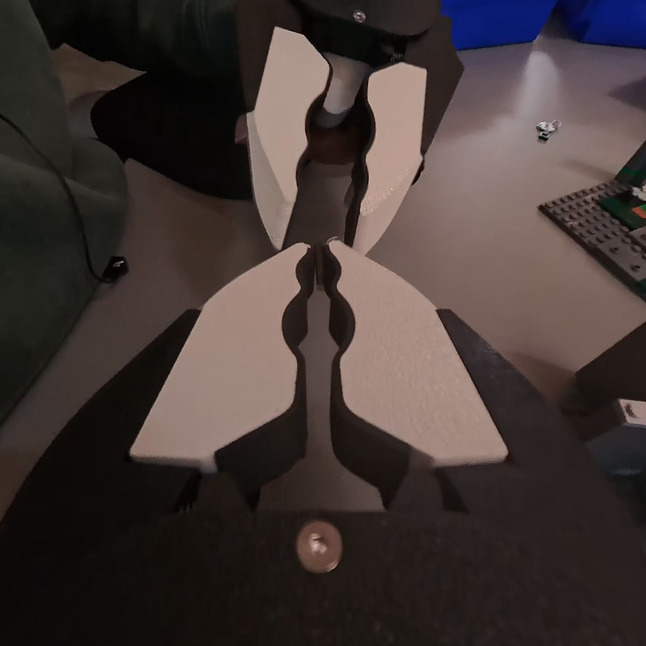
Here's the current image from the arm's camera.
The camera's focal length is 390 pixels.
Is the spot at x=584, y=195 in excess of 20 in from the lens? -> No.
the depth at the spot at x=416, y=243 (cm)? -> I'd say 25.7 cm.
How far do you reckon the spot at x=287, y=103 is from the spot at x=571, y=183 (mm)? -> The distance is about 265 mm.
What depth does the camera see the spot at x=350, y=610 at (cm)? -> It's 4.9 cm away.
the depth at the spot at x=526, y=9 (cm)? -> Depth: 39.6 cm.
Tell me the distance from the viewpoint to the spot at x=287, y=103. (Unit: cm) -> Estimated at 14.5 cm.
